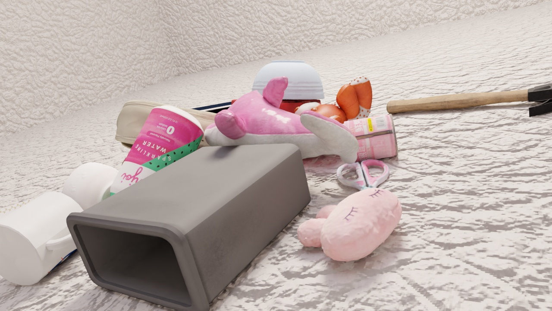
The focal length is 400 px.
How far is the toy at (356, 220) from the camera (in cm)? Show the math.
Edges: (302, 244), (397, 197)
Actual size: about 11.1 cm
Size in the image = sqrt((397 - 302)^2 + (244 - 197)^2) = 106 px
Depth = focal length * actual size / size in the image = 400 * 11.1 / 106 = 41.9 cm
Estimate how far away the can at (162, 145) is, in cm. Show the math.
Edges: (162, 106), (114, 194)
Actual size: about 15.3 cm
Size in the image = sqrt((162 - 114)^2 + (194 - 106)^2) = 100 px
Depth = focal length * actual size / size in the image = 400 * 15.3 / 100 = 61.2 cm
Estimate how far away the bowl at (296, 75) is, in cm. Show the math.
Edges: (252, 84), (322, 84)
Actual size: about 14.1 cm
Size in the image = 322 - 252 = 70 px
Depth = focal length * actual size / size in the image = 400 * 14.1 / 70 = 80.6 cm
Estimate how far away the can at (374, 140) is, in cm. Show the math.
Edges: (344, 124), (392, 116)
Actual size: about 7.6 cm
Size in the image = sqrt((392 - 344)^2 + (124 - 116)^2) = 49 px
Depth = focal length * actual size / size in the image = 400 * 7.6 / 49 = 62.0 cm
